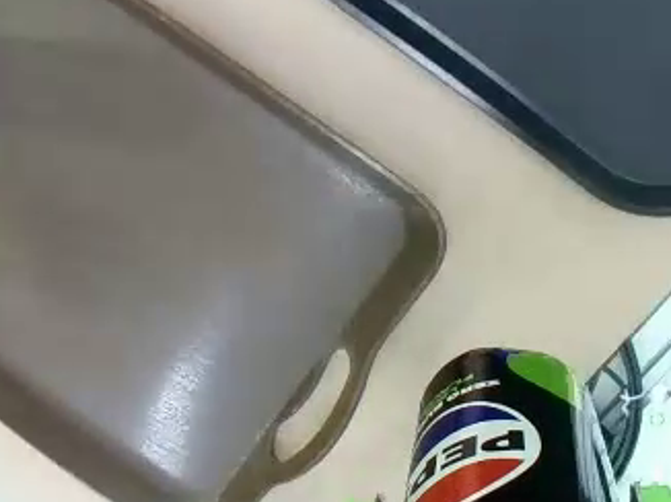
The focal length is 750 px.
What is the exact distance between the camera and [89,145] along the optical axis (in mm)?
406

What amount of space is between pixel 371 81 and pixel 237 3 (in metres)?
0.080

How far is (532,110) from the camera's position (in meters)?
0.352

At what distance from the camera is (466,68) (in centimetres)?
35.2

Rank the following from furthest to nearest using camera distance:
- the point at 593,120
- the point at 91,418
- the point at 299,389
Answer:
the point at 91,418 > the point at 299,389 > the point at 593,120

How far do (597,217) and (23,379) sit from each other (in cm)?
37.6

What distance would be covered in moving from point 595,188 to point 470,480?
25.3cm

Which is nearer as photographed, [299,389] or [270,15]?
[270,15]

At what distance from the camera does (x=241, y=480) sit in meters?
0.456

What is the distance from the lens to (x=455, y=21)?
1.137ft

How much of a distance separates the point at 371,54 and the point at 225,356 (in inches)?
7.53

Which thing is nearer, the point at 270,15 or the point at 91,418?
the point at 270,15

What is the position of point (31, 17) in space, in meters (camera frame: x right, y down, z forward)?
(-0.175, -0.133, 0.388)

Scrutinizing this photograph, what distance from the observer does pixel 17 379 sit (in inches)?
18.61

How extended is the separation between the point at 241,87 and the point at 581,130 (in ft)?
0.567

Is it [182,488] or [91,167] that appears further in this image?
[182,488]

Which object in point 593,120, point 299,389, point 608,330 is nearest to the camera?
point 593,120

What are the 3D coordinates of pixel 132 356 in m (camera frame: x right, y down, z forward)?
(-0.126, 0.063, 0.445)

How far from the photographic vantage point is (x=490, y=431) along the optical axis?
0.475ft

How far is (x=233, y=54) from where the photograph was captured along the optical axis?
376 mm

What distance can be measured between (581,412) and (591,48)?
0.235 m

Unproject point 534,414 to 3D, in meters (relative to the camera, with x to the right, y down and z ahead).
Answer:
(0.041, 0.034, 0.149)

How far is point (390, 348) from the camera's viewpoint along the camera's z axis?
409 mm
